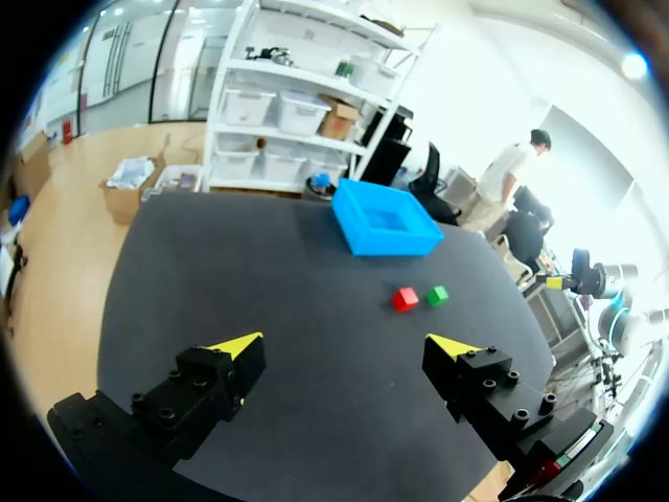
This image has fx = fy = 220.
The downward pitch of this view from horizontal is 41°.
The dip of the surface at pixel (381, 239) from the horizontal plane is 87°.
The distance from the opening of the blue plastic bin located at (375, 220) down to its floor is 67 millimeters.
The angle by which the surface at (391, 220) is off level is 4°.
